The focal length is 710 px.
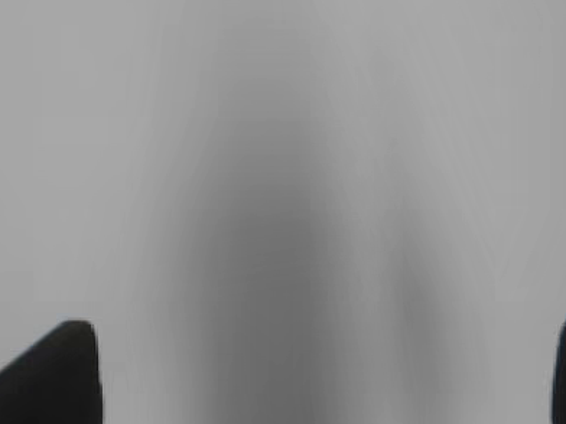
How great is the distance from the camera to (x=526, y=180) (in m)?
0.312

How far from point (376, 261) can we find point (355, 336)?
0.034 m

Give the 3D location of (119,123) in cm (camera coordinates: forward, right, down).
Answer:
(35.8, -8.2, -4.5)

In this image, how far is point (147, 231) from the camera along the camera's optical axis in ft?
1.114

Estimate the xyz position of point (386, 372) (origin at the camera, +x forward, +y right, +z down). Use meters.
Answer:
(0.303, 0.044, 0.067)

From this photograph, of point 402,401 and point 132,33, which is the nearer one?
point 402,401

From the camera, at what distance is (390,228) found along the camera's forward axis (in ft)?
1.043

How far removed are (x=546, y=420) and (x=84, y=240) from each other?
0.717 feet

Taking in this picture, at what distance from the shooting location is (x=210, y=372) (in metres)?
0.317

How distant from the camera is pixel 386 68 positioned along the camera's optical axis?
338 mm

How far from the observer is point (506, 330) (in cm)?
29.8

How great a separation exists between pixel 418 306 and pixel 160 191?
0.132 meters

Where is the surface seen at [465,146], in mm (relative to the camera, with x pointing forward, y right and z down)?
(321, 84, -30)

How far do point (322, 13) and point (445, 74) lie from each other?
0.070 meters

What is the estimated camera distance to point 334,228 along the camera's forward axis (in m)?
0.323

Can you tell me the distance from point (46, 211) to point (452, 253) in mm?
194

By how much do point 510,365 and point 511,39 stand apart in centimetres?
15.0

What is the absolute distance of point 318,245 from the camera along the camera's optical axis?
1.057ft

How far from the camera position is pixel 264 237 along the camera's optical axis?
32.8 centimetres
